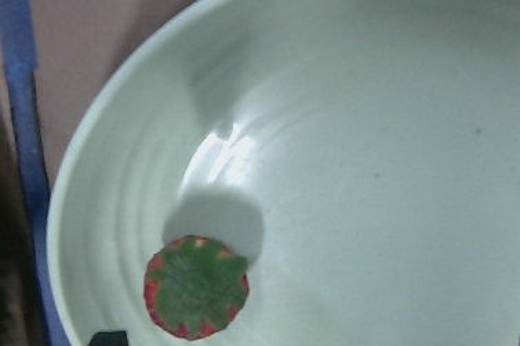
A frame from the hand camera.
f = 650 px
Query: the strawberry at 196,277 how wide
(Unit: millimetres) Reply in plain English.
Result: Width-wise, the strawberry at 196,277 comes in at 31 millimetres.
